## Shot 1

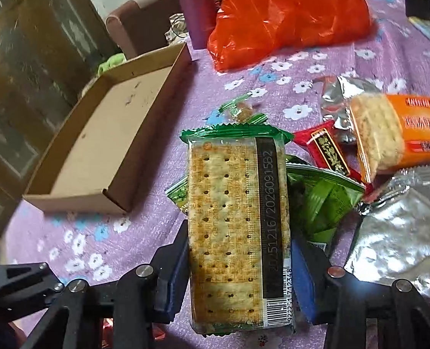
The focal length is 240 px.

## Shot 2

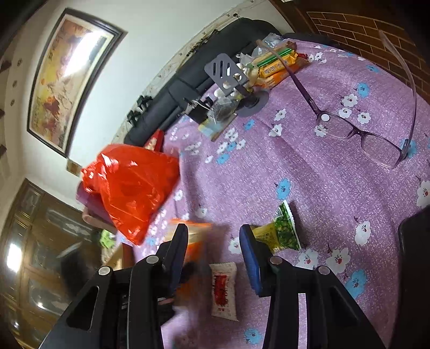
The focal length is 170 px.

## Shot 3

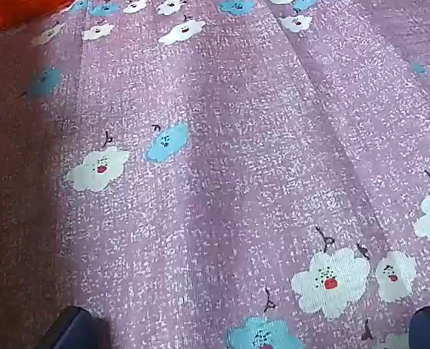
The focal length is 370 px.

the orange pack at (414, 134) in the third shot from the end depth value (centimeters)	10.8
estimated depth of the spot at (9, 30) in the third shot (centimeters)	25.0
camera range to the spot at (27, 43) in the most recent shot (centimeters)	23.0
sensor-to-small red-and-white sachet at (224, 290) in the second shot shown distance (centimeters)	17.5
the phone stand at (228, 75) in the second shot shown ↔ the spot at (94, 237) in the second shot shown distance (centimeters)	364.6
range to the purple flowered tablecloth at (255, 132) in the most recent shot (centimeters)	15.6
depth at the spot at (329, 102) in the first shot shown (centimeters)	17.1
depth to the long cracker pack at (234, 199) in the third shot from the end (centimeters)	10.4
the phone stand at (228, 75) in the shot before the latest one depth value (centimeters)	26.8
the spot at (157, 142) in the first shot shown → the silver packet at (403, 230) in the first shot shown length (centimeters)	24.7
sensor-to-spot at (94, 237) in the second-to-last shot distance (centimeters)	264.1
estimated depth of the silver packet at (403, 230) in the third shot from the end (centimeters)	8.9
